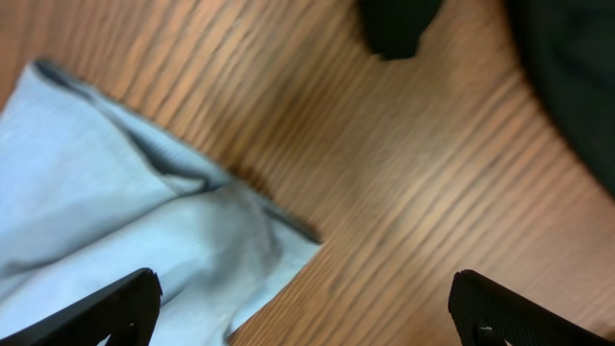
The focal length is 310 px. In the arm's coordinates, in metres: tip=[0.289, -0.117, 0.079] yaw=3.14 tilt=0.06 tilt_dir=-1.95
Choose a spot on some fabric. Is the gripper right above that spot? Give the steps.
Fabric: at (120, 205)
Where the gripper would land: (302, 177)
Offset right in the picture ≈ -0.106 m
Offset up in the picture ≈ -0.017 m
Picture right, in the arm's axes = (cos(yaw), sin(yaw)) = (cos(3.14), sin(3.14)) = (-1.000, 0.002)
Picture up, in the arm's axes = (-sin(yaw), cos(yaw)) = (-0.002, -1.000)
Move = offset right × picture right + offset up × picture up = -0.106 × (-1.000, 0.002) + (-0.017) × (-0.002, -1.000) = (0.106, 0.017) m
Target = tip + move = (0.289, -0.117) + (0.106, 0.017) = (0.395, -0.100) m
Length of the move = √(0.106² + 0.017²) = 0.107 m
Lined up (within 0.02 m)? 0.107 ≥ 0.02, so no
